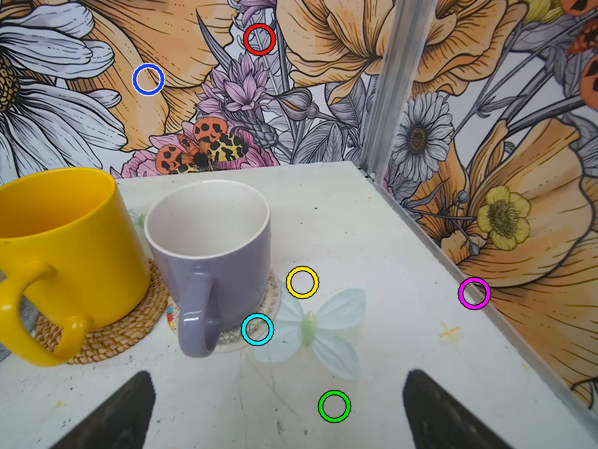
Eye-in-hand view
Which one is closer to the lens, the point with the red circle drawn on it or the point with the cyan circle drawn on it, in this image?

The point with the cyan circle drawn on it.

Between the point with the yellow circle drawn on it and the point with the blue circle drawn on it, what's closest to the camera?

The point with the yellow circle drawn on it.

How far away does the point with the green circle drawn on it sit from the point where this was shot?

~176 mm.

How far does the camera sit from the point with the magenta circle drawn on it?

~325 mm.

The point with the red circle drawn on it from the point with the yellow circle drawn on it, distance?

~315 mm.

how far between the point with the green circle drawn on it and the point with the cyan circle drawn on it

~79 mm.

